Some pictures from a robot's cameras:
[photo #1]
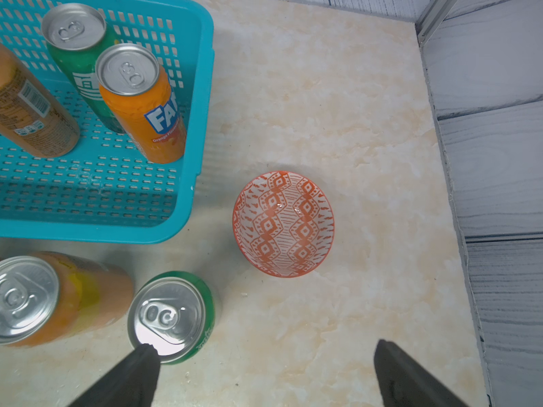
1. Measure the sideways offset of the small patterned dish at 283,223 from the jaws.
Right by 17 mm
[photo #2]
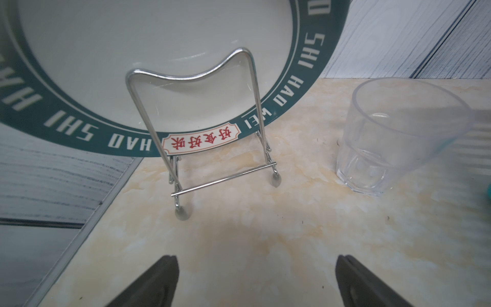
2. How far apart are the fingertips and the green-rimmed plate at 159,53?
121 mm
